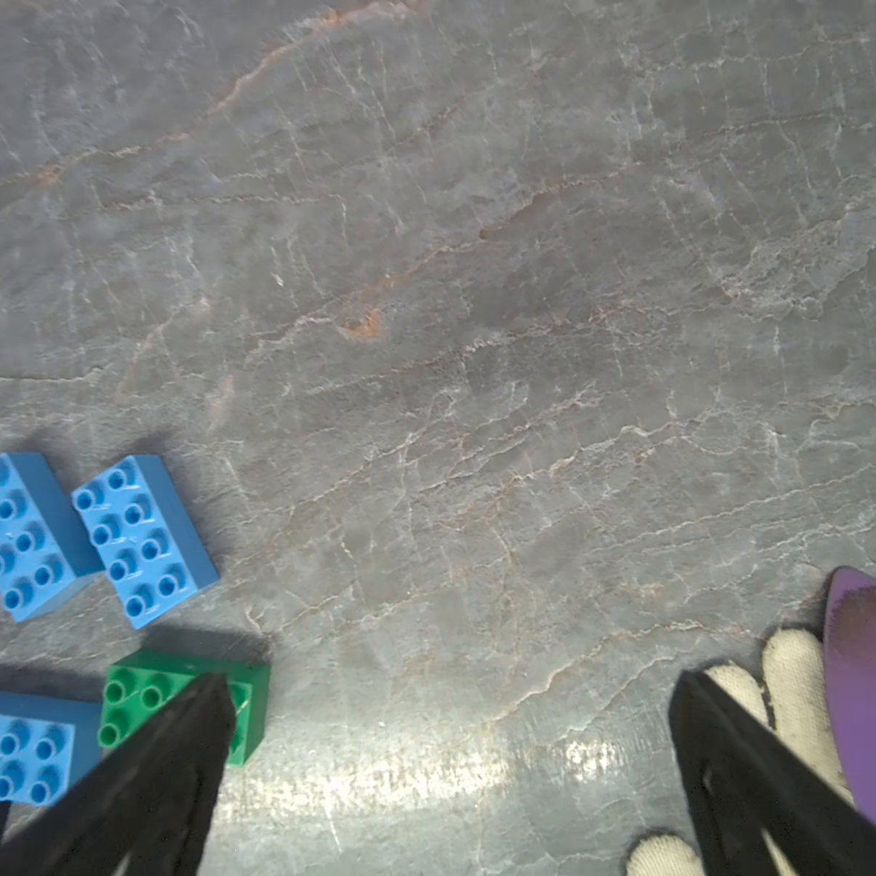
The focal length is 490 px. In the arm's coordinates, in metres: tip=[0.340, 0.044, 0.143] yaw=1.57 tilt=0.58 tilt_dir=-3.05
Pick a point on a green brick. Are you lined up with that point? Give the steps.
Green brick: pixel (136, 698)
Where the gripper would land: (467, 582)
Error right in the picture ~ -0.140 m
Error up in the picture ~ -0.044 m
Picture right, in the arm's axes = (cos(yaw), sin(yaw)) = (cos(1.57), sin(1.57)) = (0.001, 1.000)
Picture up, in the arm's axes = (-sin(yaw), cos(yaw)) = (-1.000, 0.001)
Move = error right * picture right + error up * picture up = -0.140 * (0.001, 1.000) + (-0.044) * (-1.000, 0.001) = (0.044, -0.140) m
Target = tip + move = (0.340, 0.044) + (0.044, -0.140) = (0.384, -0.096) m
Length of the move = sqrt(0.044**2 + (-0.140)**2) = 0.147 m
Lined up (within 0.02 m)? 0.147 >= 0.02, so no
